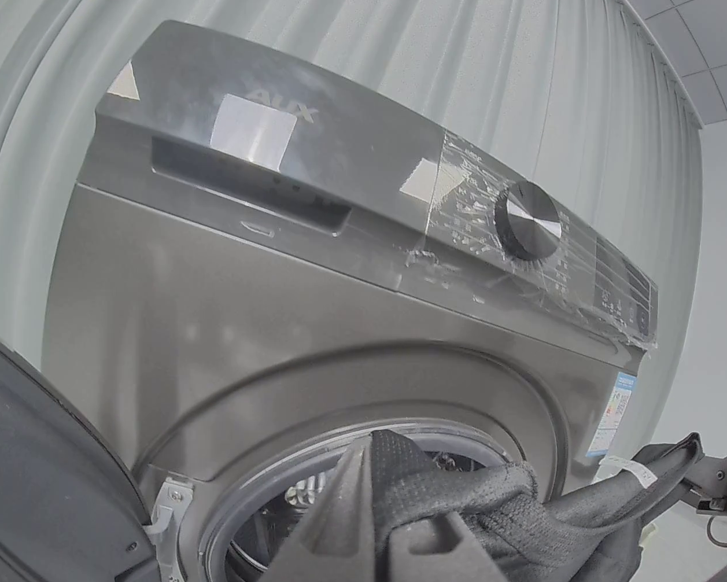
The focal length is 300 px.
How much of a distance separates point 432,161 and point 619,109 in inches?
64.49

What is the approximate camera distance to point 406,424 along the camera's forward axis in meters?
0.218

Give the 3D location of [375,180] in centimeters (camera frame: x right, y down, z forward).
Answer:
(0.7, -6.7, 17.4)

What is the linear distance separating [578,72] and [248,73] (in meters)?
1.477

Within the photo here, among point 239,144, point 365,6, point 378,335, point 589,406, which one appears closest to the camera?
point 239,144

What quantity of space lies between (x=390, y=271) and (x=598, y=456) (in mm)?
392

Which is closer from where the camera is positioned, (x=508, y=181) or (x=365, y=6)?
(x=508, y=181)

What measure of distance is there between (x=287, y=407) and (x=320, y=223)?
0.409 ft

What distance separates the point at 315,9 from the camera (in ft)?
2.030

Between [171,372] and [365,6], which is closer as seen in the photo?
[171,372]

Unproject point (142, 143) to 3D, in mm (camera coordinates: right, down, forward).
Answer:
(-129, -84, 140)

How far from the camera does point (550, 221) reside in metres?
0.207

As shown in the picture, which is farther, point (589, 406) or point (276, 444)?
point (589, 406)

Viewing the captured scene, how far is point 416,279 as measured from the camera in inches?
7.66

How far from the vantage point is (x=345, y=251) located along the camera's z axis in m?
0.181

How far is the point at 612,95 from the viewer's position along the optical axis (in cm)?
98.3

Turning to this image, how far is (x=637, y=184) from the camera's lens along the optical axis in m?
1.077

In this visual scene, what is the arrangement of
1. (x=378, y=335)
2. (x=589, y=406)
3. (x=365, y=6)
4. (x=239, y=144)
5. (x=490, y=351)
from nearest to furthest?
(x=239, y=144), (x=378, y=335), (x=490, y=351), (x=589, y=406), (x=365, y=6)

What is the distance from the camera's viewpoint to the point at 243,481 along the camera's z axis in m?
0.189

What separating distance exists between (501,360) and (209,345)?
0.217 meters

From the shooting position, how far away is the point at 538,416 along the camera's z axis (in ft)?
0.849

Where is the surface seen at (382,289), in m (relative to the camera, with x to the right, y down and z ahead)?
(0.012, -0.001, 0.190)
